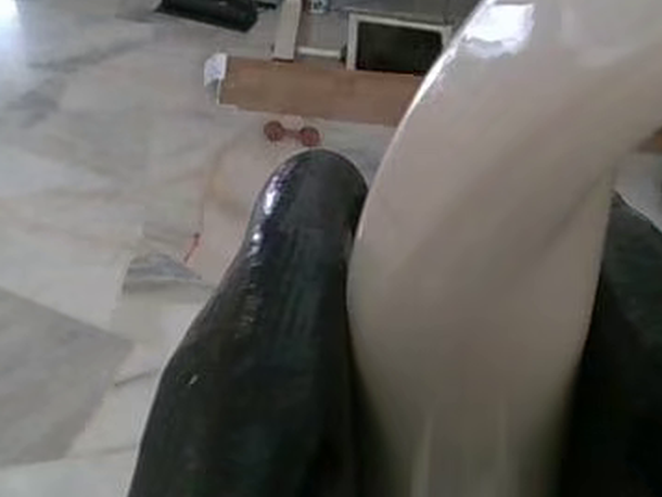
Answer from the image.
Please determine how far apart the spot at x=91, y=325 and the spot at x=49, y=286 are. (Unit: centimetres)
10.2 centimetres
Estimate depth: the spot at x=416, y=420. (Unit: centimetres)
6.5 centimetres
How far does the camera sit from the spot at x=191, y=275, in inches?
44.2 inches
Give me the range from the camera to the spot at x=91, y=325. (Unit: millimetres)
1027 millimetres
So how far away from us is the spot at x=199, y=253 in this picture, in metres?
1.158 metres
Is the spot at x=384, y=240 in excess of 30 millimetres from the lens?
Yes
